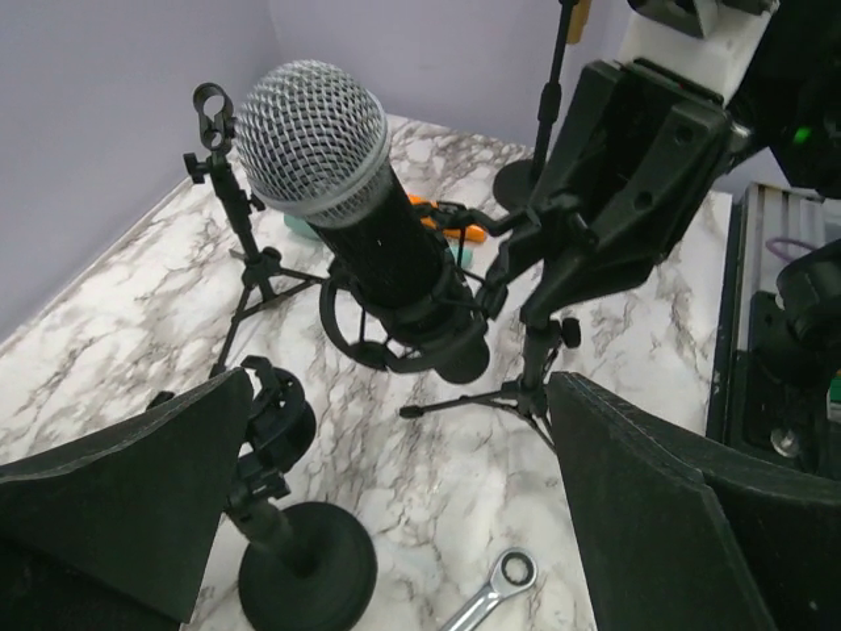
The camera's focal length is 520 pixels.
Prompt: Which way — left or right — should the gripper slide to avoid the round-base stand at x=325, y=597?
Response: right

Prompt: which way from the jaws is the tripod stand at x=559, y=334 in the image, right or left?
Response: right

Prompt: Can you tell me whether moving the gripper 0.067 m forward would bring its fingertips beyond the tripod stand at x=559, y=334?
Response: no

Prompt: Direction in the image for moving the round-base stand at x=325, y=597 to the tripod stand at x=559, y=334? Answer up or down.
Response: up

